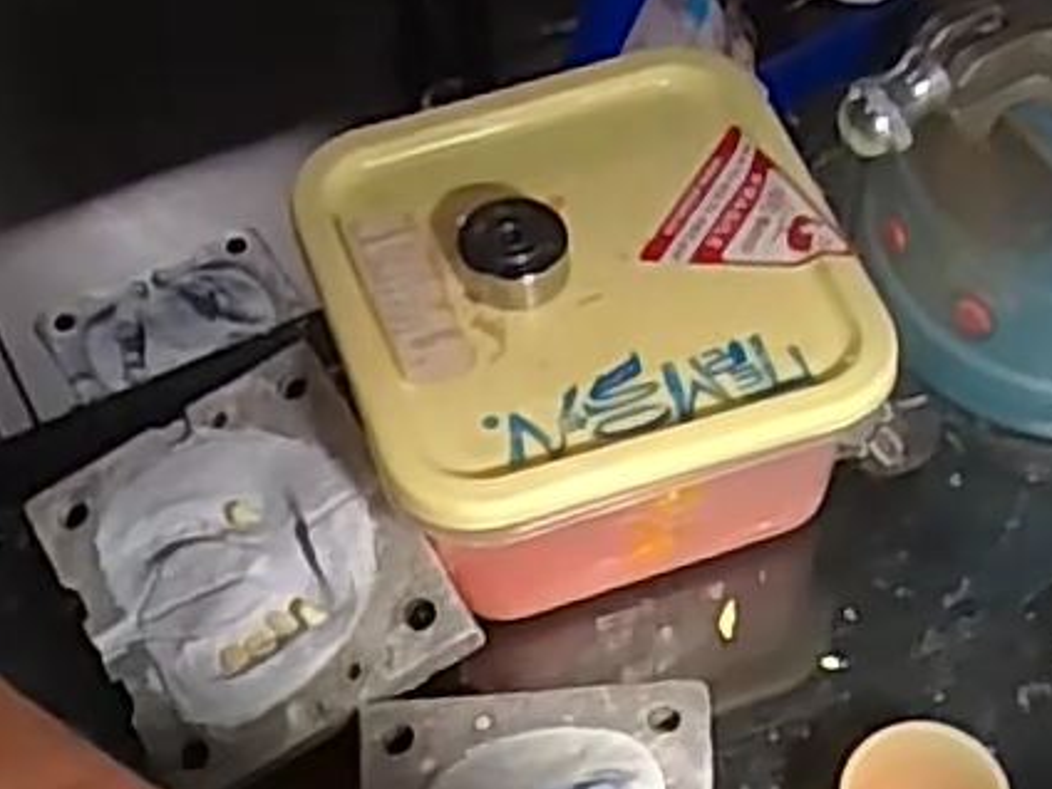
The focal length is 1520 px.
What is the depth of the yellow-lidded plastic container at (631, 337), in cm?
54.7
